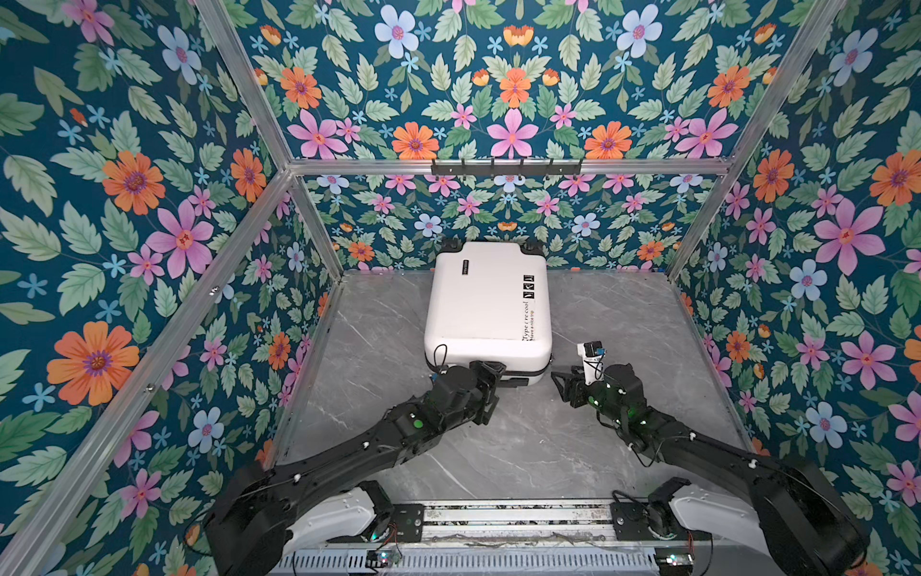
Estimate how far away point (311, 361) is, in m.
1.053
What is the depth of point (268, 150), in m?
0.891
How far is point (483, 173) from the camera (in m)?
0.934
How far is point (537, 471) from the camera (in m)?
0.824
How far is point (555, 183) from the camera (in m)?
1.007
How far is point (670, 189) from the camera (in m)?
1.016
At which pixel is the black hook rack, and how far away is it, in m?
(462, 169), 0.933 m
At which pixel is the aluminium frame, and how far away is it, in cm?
(157, 351), 57.4 cm
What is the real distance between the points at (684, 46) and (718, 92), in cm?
15.2
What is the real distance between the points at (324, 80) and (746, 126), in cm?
102.1
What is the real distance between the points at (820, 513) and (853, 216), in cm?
54.3
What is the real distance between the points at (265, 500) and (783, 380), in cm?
104.5
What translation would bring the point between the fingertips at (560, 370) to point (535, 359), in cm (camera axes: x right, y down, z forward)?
-6.9, -3.3, -4.0
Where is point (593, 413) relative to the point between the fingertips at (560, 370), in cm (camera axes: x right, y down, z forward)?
9.4, 11.9, 4.5
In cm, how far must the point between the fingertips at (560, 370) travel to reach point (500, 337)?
18.2
